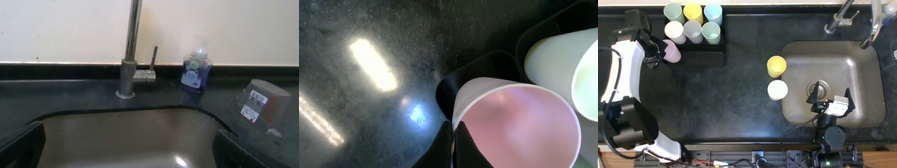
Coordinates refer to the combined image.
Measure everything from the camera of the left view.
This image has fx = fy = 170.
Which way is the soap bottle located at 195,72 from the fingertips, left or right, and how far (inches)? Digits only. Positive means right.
7.3

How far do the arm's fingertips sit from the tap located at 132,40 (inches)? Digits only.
12.1

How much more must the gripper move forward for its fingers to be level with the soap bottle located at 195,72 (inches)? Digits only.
14.4

